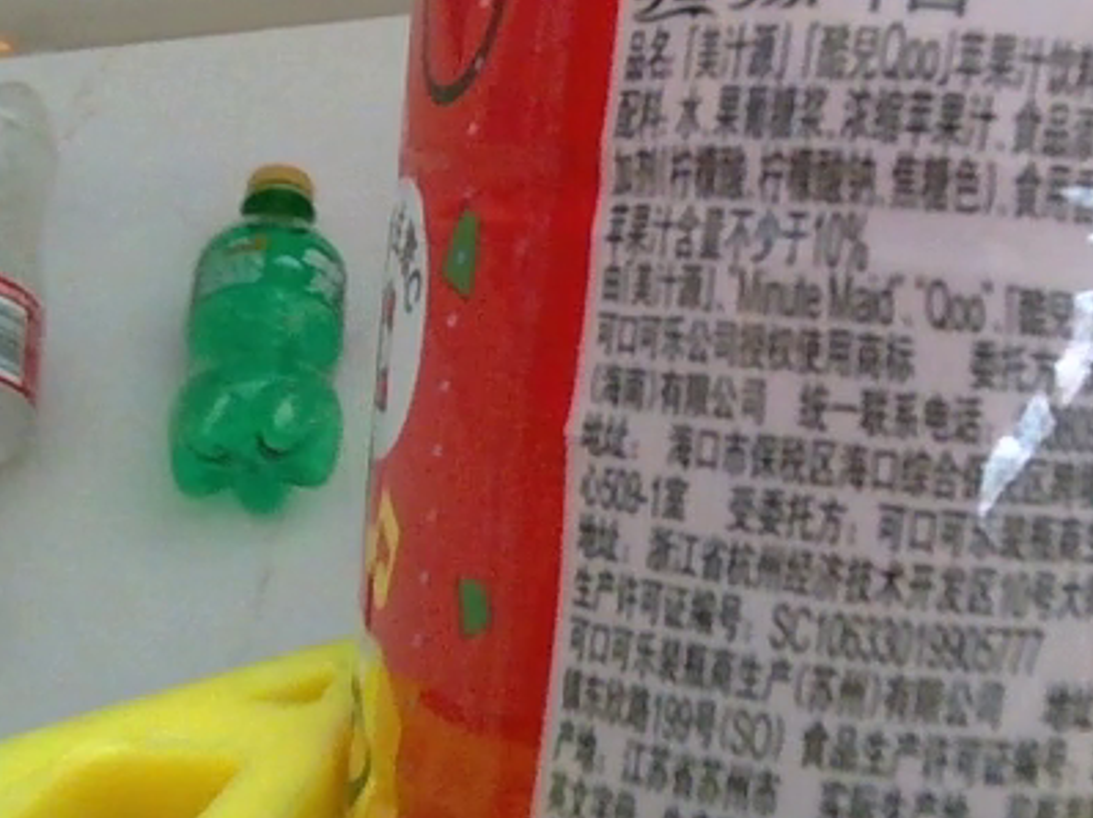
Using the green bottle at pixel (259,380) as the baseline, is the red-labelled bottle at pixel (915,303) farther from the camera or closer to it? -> closer
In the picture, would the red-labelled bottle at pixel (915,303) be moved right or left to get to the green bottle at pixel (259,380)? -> left
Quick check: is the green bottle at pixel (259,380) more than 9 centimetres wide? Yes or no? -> no
